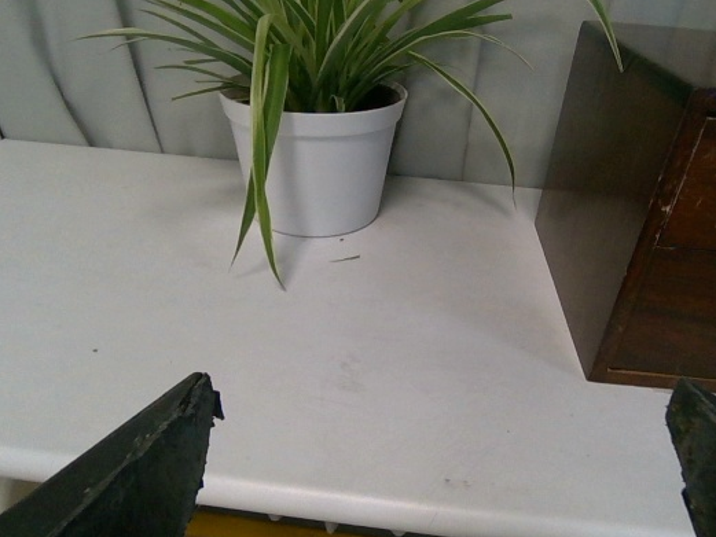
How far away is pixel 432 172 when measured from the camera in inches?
28.09

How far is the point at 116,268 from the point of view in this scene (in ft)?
1.72

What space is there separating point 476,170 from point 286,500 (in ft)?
1.66

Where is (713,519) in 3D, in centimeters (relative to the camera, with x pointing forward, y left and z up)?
(8.2, -5.6, -4.0)

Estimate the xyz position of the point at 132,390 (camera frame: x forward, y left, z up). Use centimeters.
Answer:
(38.5, 15.7, -8.5)

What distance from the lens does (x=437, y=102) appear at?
0.65m

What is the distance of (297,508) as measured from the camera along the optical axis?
1.029 ft

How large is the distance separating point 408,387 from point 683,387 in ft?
1.00

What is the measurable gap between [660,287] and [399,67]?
0.34 metres

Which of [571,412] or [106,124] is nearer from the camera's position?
[571,412]

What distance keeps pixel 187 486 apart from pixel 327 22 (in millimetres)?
469

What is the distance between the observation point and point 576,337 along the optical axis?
429 mm

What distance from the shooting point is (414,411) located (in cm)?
36.9

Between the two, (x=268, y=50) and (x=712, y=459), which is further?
(x=268, y=50)

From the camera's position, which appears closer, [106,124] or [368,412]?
[368,412]

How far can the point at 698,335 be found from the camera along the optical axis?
0.36m

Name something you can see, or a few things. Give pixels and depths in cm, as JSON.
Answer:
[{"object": "plant", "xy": [318, 25], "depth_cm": 48.5}, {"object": "pot", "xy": [318, 161], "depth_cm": 51.3}]

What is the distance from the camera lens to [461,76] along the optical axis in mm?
619
